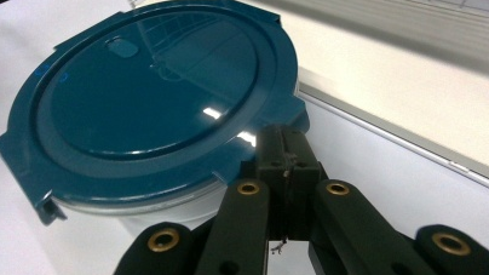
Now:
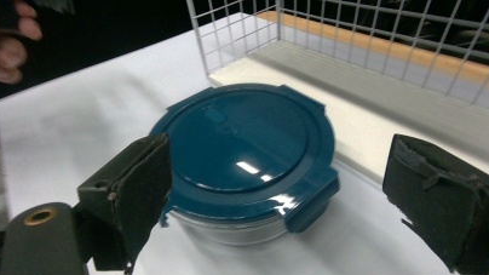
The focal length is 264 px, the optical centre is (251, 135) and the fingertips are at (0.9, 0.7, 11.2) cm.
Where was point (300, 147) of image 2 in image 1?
[249, 74]
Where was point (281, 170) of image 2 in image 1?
[224, 107]
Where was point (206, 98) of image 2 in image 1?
[112, 28]
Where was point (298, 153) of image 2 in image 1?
[246, 82]
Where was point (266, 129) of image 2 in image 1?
[200, 56]
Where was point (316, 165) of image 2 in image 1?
[273, 96]
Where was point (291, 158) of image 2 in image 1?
[236, 89]
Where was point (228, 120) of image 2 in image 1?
[143, 52]
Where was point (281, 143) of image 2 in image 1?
[221, 72]
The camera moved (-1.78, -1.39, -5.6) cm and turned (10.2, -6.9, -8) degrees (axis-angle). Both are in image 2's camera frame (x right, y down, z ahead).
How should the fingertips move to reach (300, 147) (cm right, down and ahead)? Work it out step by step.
In image 1: (249, 74)
Lens distortion: small
Without the rotation = (249, 74) rotated by (-10.2, 6.9, 8) degrees = (286, 124)
Disparity in y = 124 - 147 = -23 px
Pixels from centre = 124 - 135 = -11 px
Depth = (focal length * move down - pixels from centre * move ahead) / disparity = (264 * (-1.39) - (-11) * (-5.6)) / (-23) = (-366.96 - 61.6) / (-23) = -428.56 / (-23) = 18.6 cm
Right of the camera = (x - centre x) * depth / focal length = (300 - 251) * 18.6 / 264 = 3.5 cm
Down from the camera = (y - centre y) * depth / focal length = (147 - 135) * 18.6 / 264 = 0.8 cm
From the fingertips = (right, down, depth) - fingertips = (3.5, 0.8, 18.6) - (0.9, 0.7, 11.2) = (2.6, 0.1, 7.4) cm
Would the fingertips close on that exact spot? no
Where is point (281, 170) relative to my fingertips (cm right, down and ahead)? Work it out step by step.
In image 1: (224, 107)
Lens distortion: small
Without the rotation = (224, 107) rotated by (-10.2, 6.9, 8) degrees = (257, 153)
Disparity in x = 257 - 281 = -24 px
Pixels from centre = 257 - 251 = 6 px
Depth = (focal length * move right - pixels from centre * move ahead) / disparity = (264 * (-1.78) - 6 * (-5.6)) / (-24) = (-469.92 - (-33.6)) / (-24) = -436.32 / (-24) = 18.2 cm
Right of the camera = (x - centre x) * depth / focal length = (281 - 251) * 18.2 / 264 = 2.1 cm
Down from the camera = (y - centre y) * depth / focal length = (170 - 135) * 18.2 / 264 = 2.4 cm
From the fingertips = (right, down, depth) - fingertips = (2.1, 2.4, 18.2) - (0.9, 0.7, 11.2) = (1.2, 1.7, 7.0) cm
Would the fingertips close on that exact spot? no
